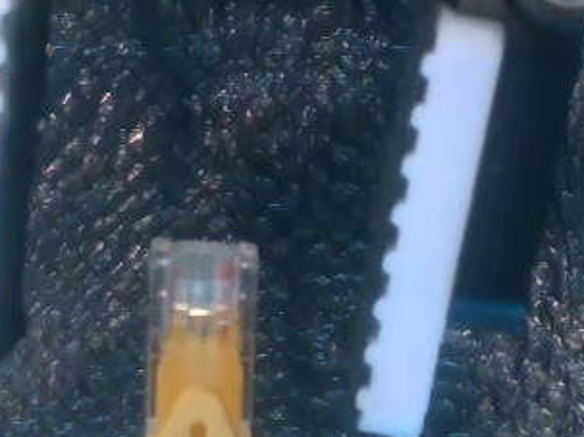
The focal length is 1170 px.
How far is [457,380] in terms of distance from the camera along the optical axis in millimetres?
363

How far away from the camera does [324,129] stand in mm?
376

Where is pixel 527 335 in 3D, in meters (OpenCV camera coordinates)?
(0.071, 0.036, 0.363)

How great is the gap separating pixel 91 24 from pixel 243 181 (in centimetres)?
7.4

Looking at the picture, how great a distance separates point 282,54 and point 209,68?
0.024 m

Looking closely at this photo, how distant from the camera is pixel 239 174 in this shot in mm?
375

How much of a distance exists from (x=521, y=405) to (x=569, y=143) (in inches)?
3.29

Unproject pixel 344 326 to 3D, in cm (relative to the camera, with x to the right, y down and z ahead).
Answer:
(1.6, 3.4, 36.6)

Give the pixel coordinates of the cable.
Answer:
[199, 345]

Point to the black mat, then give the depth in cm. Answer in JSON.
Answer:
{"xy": [214, 54], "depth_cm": 38.1}

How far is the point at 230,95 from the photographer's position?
14.92 inches

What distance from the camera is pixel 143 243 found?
14.72 inches

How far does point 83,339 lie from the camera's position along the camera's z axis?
371mm

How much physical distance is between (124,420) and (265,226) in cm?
7.6

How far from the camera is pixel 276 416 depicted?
1.193 ft

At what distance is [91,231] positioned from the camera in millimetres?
376
